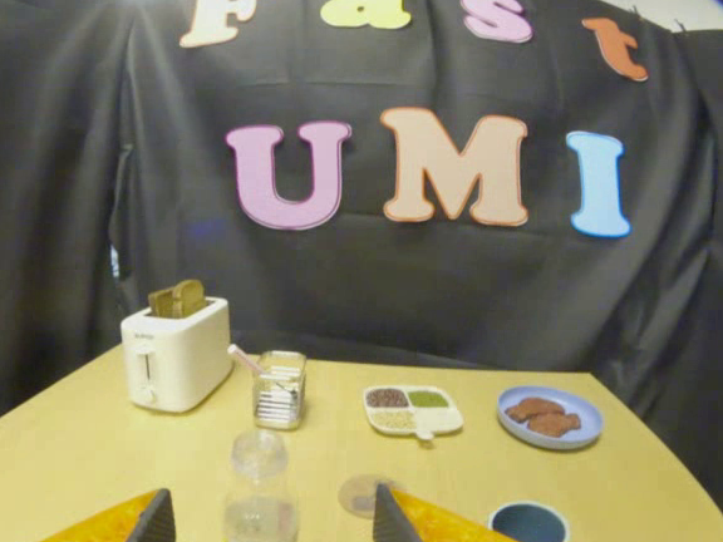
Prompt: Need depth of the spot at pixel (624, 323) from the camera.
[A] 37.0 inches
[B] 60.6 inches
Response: A

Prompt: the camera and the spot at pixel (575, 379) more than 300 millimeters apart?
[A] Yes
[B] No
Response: A

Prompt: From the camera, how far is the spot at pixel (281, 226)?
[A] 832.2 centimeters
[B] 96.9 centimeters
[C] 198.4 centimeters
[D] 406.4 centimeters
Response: B

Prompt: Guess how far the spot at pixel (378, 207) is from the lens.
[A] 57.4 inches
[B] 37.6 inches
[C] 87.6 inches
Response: B

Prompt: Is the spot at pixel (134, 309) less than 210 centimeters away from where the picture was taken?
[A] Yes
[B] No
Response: A

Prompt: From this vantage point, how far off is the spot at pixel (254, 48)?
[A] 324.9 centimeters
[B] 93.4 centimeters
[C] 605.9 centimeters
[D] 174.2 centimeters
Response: B

